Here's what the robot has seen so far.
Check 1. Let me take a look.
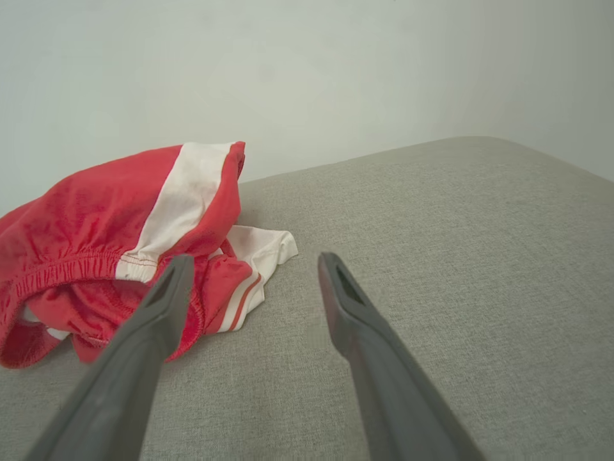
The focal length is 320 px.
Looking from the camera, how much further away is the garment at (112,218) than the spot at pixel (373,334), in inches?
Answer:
4.7
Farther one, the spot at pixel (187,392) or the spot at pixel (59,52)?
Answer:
spot at pixel (59,52)
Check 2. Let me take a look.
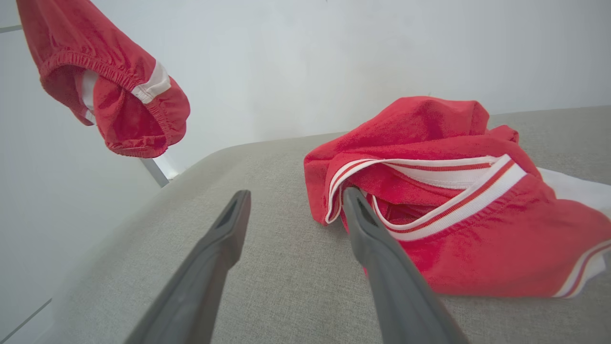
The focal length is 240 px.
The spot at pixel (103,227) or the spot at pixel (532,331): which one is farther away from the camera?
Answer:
spot at pixel (103,227)
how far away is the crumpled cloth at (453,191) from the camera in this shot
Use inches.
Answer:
6.6
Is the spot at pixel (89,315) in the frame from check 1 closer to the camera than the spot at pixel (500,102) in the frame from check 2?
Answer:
yes
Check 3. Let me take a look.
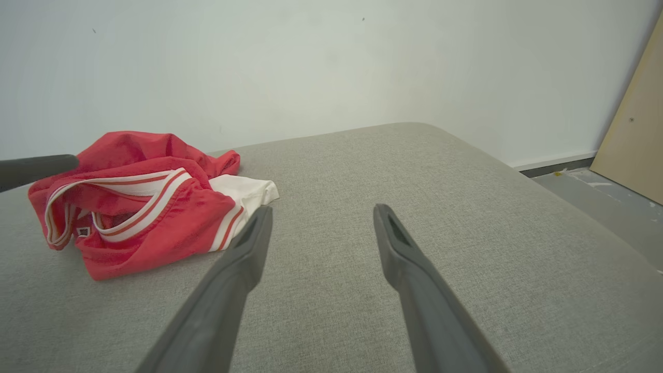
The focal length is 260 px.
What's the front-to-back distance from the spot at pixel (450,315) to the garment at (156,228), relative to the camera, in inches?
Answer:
7.2
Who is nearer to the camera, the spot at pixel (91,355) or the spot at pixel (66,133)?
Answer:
spot at pixel (91,355)
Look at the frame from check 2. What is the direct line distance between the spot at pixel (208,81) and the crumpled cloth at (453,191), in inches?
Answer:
33.5
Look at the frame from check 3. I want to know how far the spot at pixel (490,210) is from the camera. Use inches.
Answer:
11.4
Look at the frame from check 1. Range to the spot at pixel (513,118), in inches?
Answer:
27.2
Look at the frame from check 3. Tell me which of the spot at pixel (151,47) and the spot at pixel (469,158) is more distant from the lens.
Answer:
spot at pixel (151,47)
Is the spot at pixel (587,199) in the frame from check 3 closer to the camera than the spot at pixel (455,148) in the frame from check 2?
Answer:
no
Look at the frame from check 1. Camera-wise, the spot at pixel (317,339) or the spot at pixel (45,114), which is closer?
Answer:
spot at pixel (317,339)
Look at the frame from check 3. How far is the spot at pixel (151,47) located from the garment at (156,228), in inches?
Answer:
20.7
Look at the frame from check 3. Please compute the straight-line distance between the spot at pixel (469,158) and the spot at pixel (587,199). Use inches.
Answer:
29.3
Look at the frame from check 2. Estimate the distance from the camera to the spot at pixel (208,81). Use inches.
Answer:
31.3
